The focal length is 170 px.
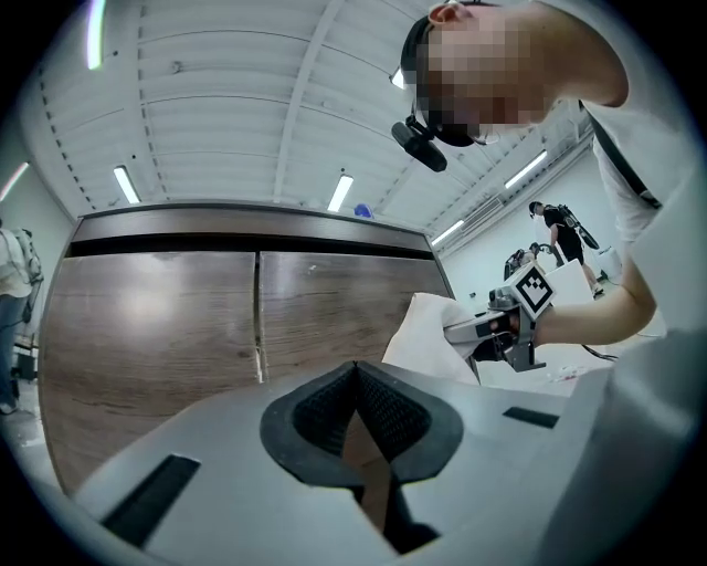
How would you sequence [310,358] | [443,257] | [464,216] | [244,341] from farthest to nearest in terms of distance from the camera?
[443,257] > [464,216] > [310,358] > [244,341]

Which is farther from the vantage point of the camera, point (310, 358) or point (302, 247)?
point (302, 247)

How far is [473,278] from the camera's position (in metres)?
4.457

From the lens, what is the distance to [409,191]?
9.994 feet

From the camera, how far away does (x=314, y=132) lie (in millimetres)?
1732

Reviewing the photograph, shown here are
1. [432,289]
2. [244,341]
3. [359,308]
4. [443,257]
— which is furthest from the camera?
[443,257]

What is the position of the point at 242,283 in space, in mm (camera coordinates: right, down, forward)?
(-147, 4, 192)

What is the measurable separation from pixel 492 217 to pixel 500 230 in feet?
1.449

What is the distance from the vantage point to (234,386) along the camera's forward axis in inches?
5.51

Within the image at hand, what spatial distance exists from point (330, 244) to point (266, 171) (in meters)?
2.714

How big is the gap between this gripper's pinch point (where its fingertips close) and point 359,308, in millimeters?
144

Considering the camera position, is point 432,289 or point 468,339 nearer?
point 468,339

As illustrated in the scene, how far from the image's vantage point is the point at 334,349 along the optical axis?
0.211 meters

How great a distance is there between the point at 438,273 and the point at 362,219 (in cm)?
22.1

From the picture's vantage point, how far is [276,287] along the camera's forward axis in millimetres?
212

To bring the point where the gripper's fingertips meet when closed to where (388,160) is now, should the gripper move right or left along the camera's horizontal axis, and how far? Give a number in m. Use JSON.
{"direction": "right", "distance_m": 0.523}

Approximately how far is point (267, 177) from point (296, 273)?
280.8 cm

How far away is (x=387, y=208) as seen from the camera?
10.582 ft

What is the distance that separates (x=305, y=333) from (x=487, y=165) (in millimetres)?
4417

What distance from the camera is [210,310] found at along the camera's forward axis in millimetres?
160

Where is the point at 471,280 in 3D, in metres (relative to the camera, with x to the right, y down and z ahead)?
(3.540, -0.008, 4.532)

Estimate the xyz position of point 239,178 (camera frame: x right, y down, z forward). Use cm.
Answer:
(-178.3, -156.1, 200.2)

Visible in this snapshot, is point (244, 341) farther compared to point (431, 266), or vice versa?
point (431, 266)

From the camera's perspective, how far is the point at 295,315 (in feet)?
0.686

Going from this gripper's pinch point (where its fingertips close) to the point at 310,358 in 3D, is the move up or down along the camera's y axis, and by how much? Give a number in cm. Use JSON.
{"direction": "down", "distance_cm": 4.5}

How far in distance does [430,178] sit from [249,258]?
142.64 inches

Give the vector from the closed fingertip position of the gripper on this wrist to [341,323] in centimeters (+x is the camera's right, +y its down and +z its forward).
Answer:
(-2.8, 0.8, 12.2)
